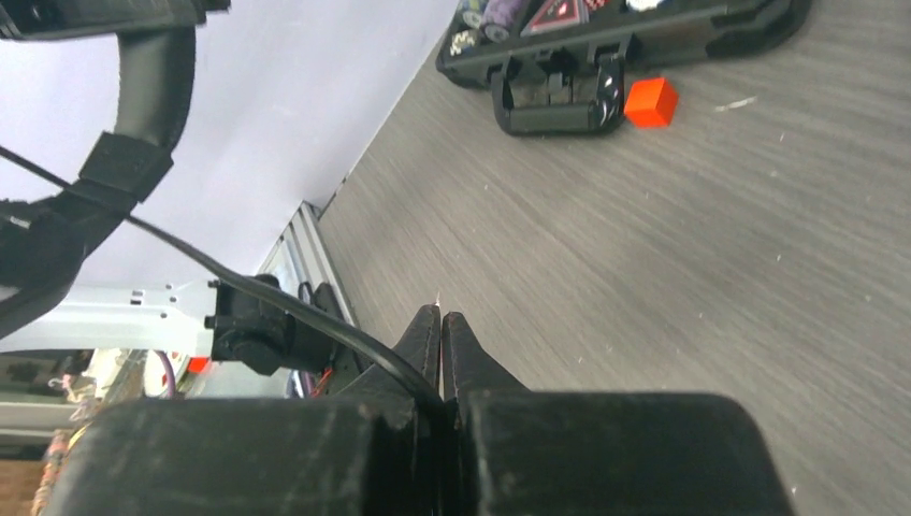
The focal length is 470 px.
depth reading for the small orange cube near (653, 97) - 0.329 meters
estimated width of the small orange cube near (653, 97) - 0.036 meters
